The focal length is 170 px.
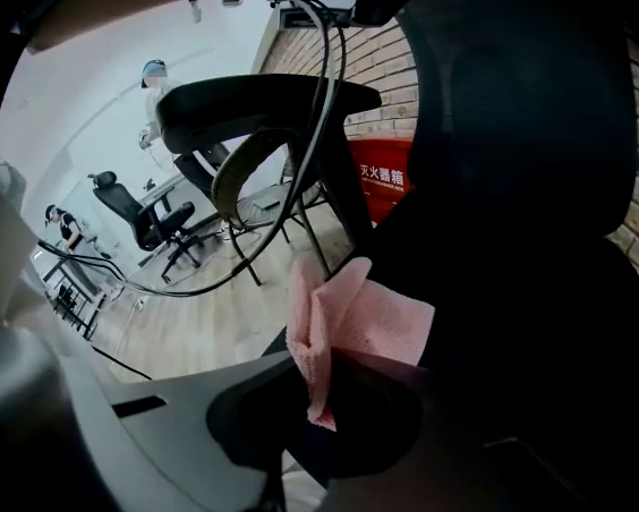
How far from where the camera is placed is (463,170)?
23.7cm

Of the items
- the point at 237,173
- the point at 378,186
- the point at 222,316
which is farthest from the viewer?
the point at 222,316

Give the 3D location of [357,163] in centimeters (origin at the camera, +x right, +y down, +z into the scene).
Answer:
(14.7, -35.7, 60.6)

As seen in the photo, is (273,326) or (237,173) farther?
(273,326)

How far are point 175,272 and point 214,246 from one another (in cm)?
49.4

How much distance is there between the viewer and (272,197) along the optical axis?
73.8 cm

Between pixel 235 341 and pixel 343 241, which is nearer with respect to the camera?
pixel 235 341

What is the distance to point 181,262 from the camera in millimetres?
1502

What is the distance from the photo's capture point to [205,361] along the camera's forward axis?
2.035 feet

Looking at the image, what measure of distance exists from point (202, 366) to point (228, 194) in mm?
758

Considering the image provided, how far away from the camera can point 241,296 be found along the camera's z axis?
0.880 meters

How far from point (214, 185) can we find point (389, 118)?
2.318ft

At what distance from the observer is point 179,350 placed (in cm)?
69.2

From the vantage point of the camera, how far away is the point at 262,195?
80.5 cm

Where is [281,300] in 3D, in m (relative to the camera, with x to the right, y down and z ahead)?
(-0.182, 0.214, 0.787)

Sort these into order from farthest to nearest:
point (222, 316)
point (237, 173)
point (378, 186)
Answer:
point (222, 316) → point (378, 186) → point (237, 173)

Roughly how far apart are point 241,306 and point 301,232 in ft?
2.089

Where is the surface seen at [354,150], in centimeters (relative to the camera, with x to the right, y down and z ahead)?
(13.1, -40.0, 57.9)

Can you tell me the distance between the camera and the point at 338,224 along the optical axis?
1.142 meters

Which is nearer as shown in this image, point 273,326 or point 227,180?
point 227,180

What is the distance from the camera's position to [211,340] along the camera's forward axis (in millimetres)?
707

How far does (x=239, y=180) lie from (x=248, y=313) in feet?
2.026

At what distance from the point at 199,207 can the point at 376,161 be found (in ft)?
8.596
